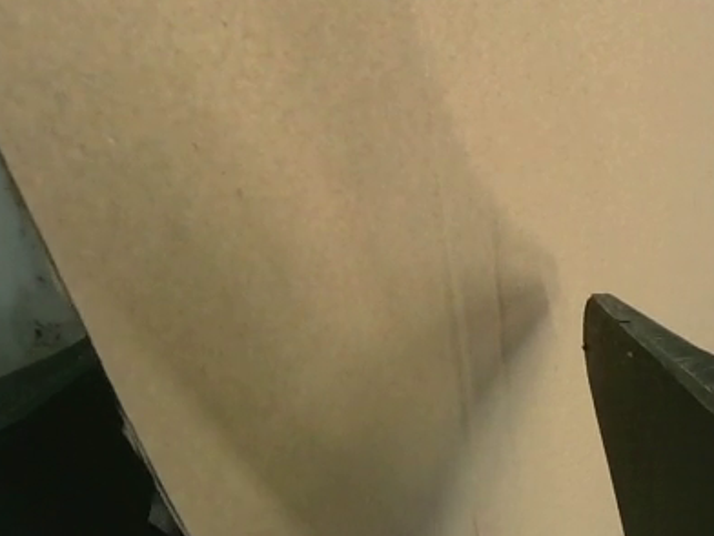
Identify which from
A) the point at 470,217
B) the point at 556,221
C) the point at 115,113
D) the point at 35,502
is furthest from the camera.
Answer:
the point at 556,221

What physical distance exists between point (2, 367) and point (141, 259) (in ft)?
0.401

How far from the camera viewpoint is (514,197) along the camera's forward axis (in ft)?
0.430

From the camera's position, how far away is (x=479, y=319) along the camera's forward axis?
0.136 metres

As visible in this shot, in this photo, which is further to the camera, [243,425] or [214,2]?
[243,425]

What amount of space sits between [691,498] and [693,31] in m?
0.121

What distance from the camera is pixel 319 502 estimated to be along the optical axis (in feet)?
0.387

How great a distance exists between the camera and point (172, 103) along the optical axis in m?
0.079

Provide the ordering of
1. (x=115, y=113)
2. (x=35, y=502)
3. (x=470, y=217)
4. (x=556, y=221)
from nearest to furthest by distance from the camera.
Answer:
(x=115, y=113) < (x=35, y=502) < (x=470, y=217) < (x=556, y=221)

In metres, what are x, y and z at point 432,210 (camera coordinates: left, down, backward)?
(-0.012, -0.009, -0.116)

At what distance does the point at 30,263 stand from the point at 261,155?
0.391 ft

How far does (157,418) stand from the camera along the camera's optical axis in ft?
0.295

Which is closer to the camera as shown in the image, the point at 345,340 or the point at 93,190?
the point at 93,190

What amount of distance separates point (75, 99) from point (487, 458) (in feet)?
0.379

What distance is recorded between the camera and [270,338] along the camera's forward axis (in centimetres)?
10.0

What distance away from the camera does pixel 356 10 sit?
92mm

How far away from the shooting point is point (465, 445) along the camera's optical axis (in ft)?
0.480

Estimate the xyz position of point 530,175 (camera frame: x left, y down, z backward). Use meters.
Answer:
(-0.033, -0.017, -0.133)

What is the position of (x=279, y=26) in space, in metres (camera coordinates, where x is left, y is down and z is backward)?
(0.009, -0.029, -0.085)

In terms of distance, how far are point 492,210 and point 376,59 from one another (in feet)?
0.138

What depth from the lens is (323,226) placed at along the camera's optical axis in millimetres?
100

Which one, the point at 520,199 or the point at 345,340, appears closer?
the point at 345,340

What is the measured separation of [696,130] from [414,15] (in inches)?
4.73
